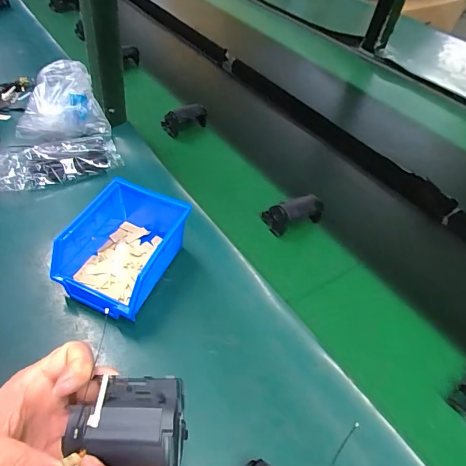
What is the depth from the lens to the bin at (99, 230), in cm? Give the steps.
Edge pixels: (151, 190), (78, 302)
True size parallel to the image plane ≈ 15.7 cm
Apparent size = √((151 - 78)² + (302 - 190)²) = 134 px
Focal length ≈ 380 px
Distance from the camera = focal length · true size / apparent size = 380 · 15.7 / 134 = 44.5 cm
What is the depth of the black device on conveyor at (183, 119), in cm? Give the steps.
Edge pixels: (162, 127), (206, 111)
True size parallel to the image plane ≈ 8.4 cm
Apparent size = √((206 - 162)² + (127 - 111)²) = 47 px
Distance from the camera = focal length · true size / apparent size = 380 · 8.4 / 47 = 67.9 cm
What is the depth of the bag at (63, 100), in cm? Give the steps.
Edge pixels: (16, 127), (111, 127)
True size parallel to the image plane ≈ 15.3 cm
Apparent size = 111 - 16 = 95 px
Distance from the camera = focal length · true size / apparent size = 380 · 15.3 / 95 = 61.2 cm
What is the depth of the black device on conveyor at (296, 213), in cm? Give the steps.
Edge pixels: (265, 224), (323, 203)
True size parallel to the image plane ≈ 8.4 cm
Apparent size = √((323 - 265)² + (224 - 203)²) = 62 px
Distance from the camera = focal length · true size / apparent size = 380 · 8.4 / 62 = 51.5 cm
